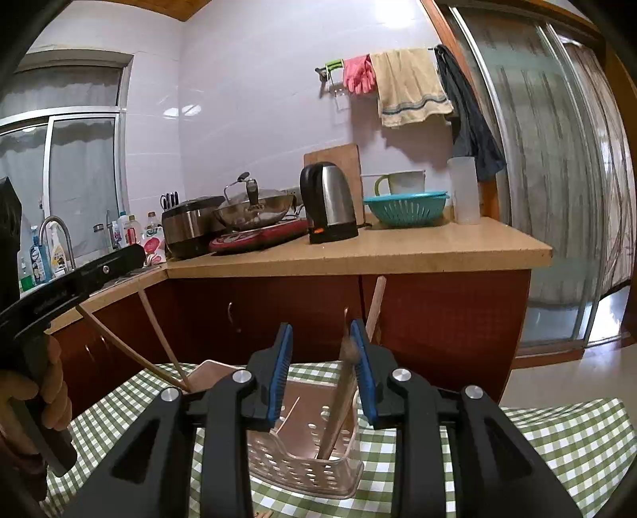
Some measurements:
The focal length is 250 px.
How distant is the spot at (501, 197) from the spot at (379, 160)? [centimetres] Around 58.4 cm.
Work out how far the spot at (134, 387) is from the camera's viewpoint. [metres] Around 0.400 m.
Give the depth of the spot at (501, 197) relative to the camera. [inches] Around 32.7 in.
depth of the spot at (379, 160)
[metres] Around 0.933 m.
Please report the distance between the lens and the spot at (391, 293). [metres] Around 0.485 m.
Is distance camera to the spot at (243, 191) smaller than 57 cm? No.
